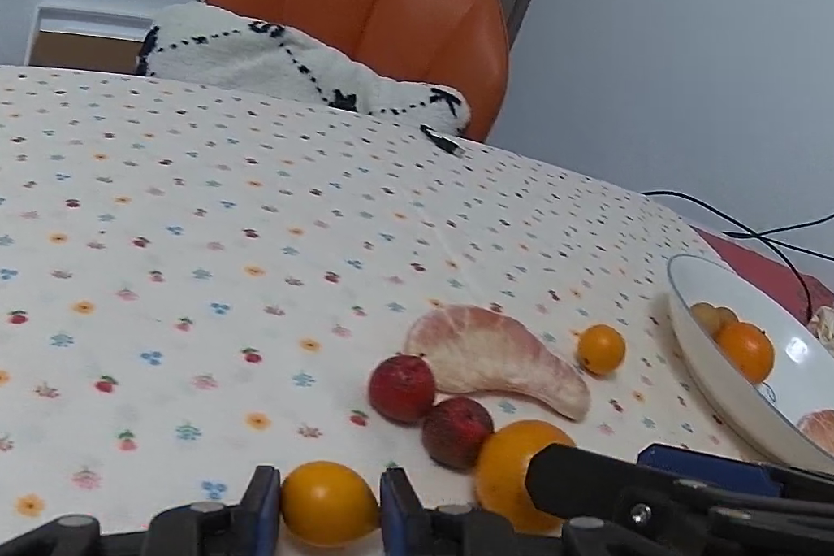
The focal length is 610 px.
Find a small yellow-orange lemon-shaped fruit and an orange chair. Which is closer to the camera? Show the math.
Small yellow-orange lemon-shaped fruit: pixel (328, 501), depth: about 14.8 cm
Orange chair: pixel (372, 3), depth: about 86.9 cm
Compare the depths: 14.8 < 86.9
Answer: small yellow-orange lemon-shaped fruit
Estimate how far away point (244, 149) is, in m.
0.37
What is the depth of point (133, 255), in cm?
25.3
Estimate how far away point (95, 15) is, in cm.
136.0
